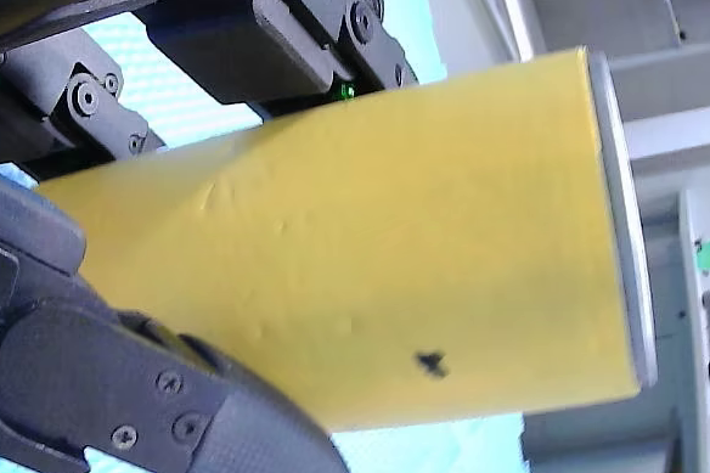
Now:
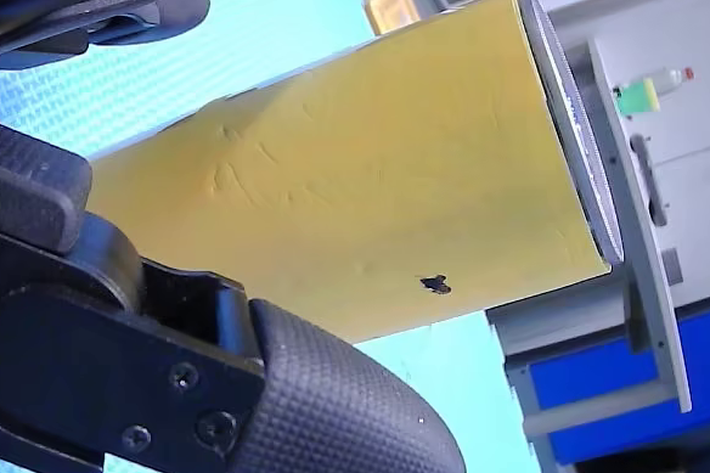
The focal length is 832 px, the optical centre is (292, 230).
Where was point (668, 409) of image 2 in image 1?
out of view
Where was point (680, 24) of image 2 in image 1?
out of view
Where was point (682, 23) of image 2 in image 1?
out of view
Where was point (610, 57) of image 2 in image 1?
[698, 210]
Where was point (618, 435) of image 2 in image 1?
out of view
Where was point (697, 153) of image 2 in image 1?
out of view
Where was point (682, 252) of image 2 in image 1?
out of view
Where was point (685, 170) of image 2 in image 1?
out of view
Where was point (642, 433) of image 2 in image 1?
out of view
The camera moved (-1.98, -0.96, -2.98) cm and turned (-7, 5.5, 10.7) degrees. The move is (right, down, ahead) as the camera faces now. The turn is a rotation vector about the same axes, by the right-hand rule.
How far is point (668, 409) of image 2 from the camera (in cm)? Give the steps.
Same point in image 1: out of view, so can't triangulate
Depth ≈ 263.0 cm
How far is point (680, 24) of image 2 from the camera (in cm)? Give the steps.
Same point in image 1: out of view, so can't triangulate
Depth ≈ 213.2 cm
